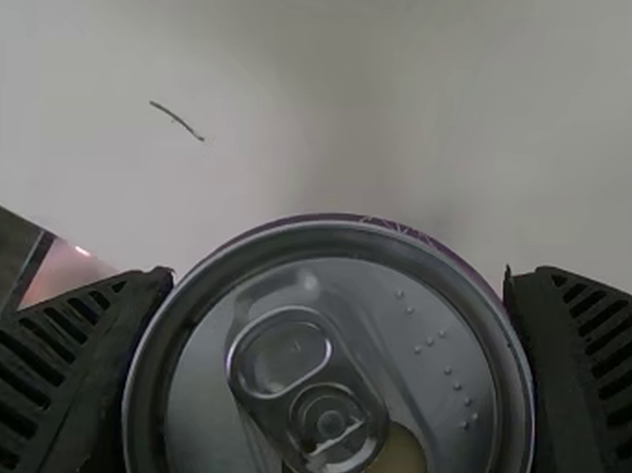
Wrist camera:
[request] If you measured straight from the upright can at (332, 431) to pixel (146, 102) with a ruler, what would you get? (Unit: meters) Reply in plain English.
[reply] The Euclidean distance from the upright can at (332, 431) to pixel (146, 102) measures 0.190m.
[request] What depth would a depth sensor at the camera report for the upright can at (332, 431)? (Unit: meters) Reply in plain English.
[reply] Looking through the camera, the upright can at (332, 431) is about 0.091m away.
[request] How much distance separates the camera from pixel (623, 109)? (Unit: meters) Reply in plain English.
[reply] The z-distance from the camera to pixel (623, 109) is 0.241m.
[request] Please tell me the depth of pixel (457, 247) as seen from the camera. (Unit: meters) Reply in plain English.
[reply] The depth at pixel (457, 247) is 0.246m.
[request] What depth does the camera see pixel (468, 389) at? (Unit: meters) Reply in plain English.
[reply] Seen from the camera, pixel (468, 389) lies at a depth of 0.095m.
